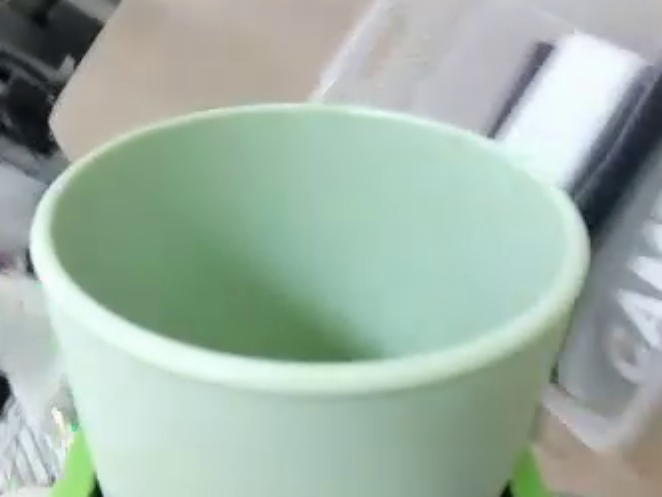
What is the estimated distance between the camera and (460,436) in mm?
88

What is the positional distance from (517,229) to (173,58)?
2.132ft

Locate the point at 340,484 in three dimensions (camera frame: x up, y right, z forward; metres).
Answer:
(-0.029, 0.002, 0.087)

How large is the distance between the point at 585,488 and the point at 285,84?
40.4 cm

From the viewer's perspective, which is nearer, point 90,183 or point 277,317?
point 90,183

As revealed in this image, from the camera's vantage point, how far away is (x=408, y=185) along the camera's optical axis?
0.466ft

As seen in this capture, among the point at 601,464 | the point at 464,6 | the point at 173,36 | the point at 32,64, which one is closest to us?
the point at 601,464

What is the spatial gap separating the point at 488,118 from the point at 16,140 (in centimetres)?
193.0

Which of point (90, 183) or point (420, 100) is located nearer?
point (90, 183)

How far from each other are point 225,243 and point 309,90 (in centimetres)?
45.6

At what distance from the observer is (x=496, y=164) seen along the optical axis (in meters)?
0.126

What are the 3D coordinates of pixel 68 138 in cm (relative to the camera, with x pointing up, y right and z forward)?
(12.8, -30.5, 79.2)

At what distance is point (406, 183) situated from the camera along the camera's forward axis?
0.465ft

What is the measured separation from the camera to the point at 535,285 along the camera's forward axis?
0.117m

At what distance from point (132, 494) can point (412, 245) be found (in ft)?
0.245

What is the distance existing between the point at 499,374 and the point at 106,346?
48 mm

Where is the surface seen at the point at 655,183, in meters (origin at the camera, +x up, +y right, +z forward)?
(0.030, 0.161, 0.331)

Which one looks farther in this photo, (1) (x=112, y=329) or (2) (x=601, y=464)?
(2) (x=601, y=464)

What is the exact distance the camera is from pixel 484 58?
491 millimetres

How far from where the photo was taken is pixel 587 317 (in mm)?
327

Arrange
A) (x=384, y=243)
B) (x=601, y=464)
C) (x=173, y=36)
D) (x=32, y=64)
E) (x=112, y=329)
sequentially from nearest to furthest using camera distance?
(x=112, y=329) → (x=384, y=243) → (x=601, y=464) → (x=173, y=36) → (x=32, y=64)

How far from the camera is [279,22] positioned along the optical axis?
63.0 centimetres

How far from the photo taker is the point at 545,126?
368 millimetres
